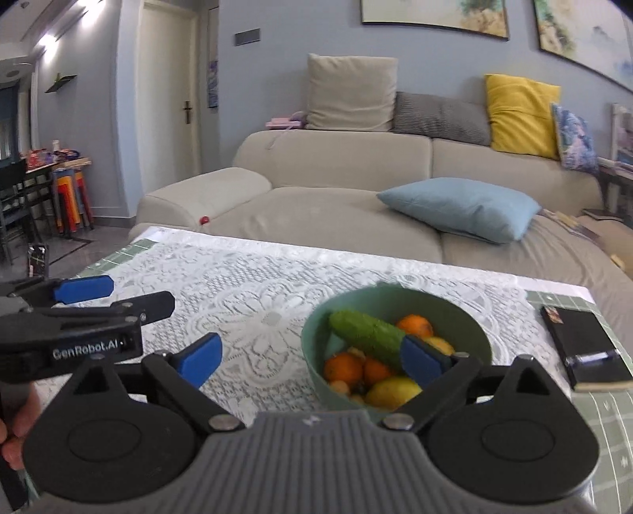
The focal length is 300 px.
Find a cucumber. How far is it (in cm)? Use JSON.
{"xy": [366, 332], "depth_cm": 29.4}
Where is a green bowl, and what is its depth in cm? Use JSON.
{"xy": [387, 302], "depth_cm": 37.3}
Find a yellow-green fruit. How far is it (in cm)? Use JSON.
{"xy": [387, 395], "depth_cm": 25.1}
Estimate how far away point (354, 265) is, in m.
0.619
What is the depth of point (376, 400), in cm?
25.6
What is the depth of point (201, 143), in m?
2.913
